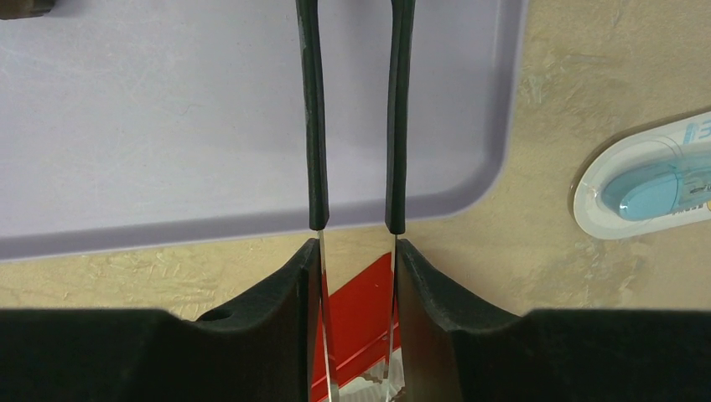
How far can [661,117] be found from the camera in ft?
0.660

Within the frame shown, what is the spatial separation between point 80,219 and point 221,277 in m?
0.078

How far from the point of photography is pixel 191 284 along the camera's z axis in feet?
0.712

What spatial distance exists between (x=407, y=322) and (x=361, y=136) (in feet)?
0.362

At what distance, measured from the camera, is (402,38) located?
123 millimetres

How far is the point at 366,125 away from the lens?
0.593 feet

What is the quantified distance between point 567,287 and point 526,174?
0.101 m

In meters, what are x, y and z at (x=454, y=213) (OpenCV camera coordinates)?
(0.050, 0.003, 0.199)

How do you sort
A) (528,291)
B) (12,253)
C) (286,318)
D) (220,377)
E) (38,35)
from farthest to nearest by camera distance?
(528,291)
(12,253)
(38,35)
(286,318)
(220,377)

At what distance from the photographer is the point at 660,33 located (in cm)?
18.1

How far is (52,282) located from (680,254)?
403 mm

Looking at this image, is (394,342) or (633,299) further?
(633,299)

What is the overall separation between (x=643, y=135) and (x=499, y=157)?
0.088 m

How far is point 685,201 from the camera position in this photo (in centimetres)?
20.5

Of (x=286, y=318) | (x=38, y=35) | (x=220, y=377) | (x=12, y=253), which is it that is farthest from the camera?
(x=12, y=253)

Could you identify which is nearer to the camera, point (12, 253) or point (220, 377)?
point (220, 377)

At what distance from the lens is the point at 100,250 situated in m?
0.192

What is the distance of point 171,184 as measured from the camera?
0.184m

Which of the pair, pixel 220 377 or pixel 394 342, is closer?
pixel 220 377

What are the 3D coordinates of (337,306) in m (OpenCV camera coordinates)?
(-0.015, 0.060, 0.218)

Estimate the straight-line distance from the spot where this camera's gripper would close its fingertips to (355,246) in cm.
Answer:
6.9

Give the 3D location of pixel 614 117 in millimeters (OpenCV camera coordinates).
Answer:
(139, -49, 198)

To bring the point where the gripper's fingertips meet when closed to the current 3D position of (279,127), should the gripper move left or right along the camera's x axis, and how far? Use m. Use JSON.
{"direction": "left", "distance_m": 0.038}

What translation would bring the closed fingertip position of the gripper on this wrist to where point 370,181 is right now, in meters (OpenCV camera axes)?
(0.006, -0.029, 0.045)

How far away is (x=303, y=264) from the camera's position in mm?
109

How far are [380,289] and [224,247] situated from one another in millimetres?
92

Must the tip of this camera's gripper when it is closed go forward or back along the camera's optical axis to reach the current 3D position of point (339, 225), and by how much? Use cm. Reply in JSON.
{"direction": "forward", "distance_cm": 4.9}
